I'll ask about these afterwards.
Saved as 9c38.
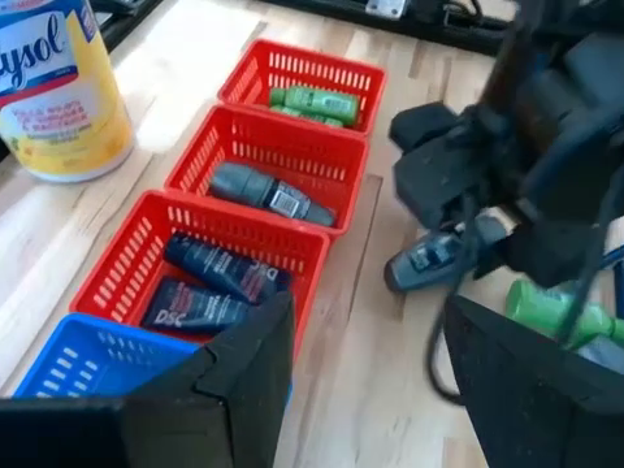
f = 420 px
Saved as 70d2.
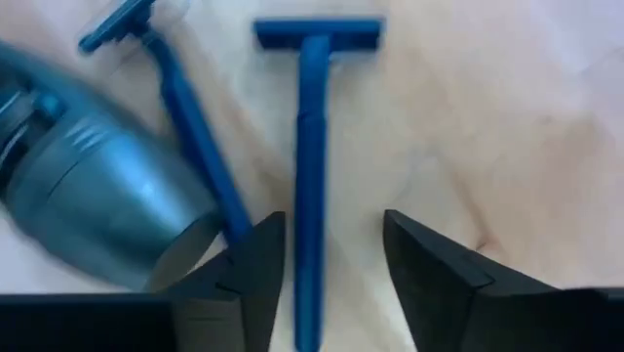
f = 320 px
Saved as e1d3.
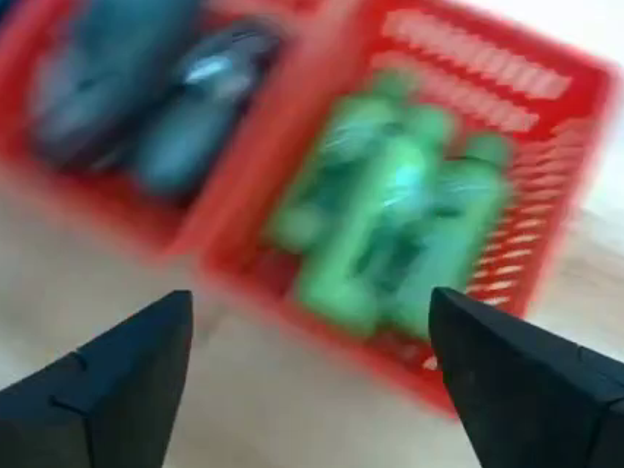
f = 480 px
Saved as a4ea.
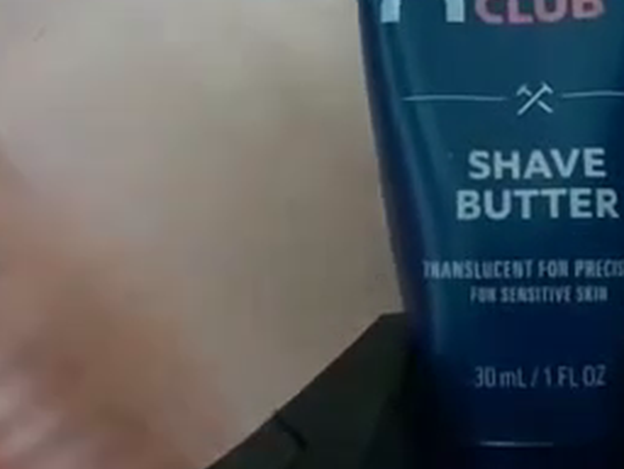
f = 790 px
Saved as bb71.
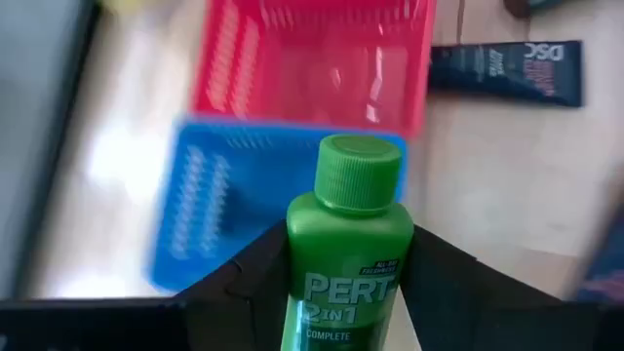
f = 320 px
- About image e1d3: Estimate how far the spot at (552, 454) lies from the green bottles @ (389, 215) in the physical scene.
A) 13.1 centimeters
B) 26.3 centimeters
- A)
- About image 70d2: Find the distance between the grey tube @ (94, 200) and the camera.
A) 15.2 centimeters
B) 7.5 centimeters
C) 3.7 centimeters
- B)
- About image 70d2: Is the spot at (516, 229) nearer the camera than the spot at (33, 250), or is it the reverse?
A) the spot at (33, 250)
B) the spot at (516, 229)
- B)
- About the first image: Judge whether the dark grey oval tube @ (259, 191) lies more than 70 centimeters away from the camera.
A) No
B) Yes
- A)
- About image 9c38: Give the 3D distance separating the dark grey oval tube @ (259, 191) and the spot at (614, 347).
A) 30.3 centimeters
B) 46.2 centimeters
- A)
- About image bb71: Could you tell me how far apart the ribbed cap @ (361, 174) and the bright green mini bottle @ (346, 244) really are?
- 1.9 centimeters
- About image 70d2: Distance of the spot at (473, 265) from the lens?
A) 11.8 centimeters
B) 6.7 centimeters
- B)
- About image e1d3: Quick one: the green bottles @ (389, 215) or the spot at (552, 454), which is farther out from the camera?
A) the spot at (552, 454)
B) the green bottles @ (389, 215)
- B)
